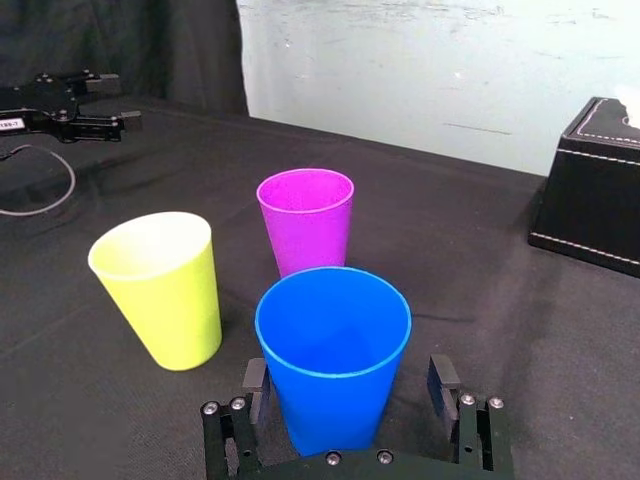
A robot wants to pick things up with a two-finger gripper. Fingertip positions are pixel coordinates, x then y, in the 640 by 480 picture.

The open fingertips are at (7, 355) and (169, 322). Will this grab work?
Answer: No

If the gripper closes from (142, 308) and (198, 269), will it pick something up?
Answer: No

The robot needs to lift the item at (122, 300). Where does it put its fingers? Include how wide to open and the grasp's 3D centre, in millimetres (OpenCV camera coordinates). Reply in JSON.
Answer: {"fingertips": [[87, 311], [235, 261]], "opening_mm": 85, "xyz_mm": [-92, 22, 228]}

